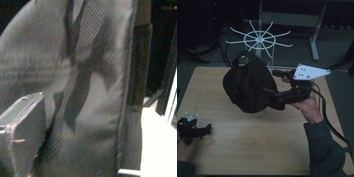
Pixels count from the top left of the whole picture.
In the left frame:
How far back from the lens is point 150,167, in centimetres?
47.0 centimetres.
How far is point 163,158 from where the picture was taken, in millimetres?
496 millimetres.
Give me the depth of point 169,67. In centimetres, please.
146.9 centimetres.
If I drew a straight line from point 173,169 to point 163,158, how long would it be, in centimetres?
3.7 centimetres.
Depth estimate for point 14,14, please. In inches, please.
42.4 inches.
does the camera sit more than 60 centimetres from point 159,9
Yes.
